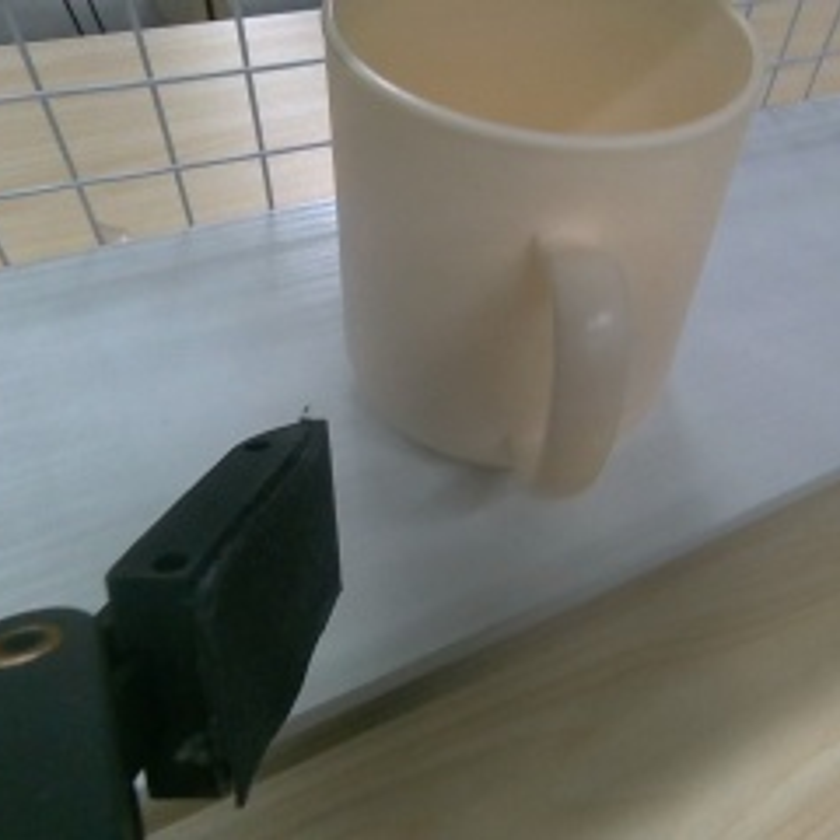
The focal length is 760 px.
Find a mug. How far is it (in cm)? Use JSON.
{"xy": [540, 211], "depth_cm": 12.7}
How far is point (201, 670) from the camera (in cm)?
6.6
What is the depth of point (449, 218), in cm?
13.2
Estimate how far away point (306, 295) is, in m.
0.219
